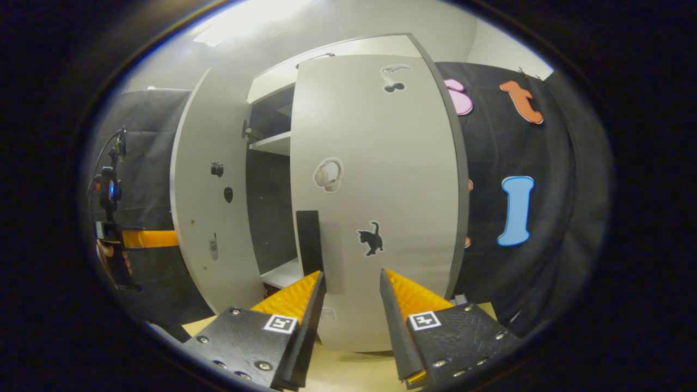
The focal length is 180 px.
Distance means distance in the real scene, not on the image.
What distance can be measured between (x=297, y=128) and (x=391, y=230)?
291 mm

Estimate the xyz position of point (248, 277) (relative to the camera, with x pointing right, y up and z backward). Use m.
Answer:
(-0.284, -0.247, -0.386)

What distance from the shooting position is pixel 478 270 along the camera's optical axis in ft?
1.63

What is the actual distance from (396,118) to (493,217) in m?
0.54

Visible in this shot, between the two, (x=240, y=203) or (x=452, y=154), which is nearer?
(x=452, y=154)

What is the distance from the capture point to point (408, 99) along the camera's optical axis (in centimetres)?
23.8

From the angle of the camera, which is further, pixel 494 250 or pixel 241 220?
pixel 494 250

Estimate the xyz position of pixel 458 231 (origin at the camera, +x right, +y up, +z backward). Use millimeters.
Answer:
(168, -54, -228)

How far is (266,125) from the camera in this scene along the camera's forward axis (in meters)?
0.47

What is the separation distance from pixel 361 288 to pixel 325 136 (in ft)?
1.07

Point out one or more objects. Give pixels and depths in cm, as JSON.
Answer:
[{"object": "shelf", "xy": [272, 144], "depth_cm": 42.5}]

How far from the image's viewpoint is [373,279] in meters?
0.28

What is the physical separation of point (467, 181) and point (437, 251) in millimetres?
132

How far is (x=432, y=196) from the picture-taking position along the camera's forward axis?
24.1 cm

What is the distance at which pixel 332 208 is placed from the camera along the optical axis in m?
0.30

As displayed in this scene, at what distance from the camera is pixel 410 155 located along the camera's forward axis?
0.814ft

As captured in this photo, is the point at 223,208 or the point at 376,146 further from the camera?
the point at 223,208

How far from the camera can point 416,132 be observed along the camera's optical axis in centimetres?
24.1
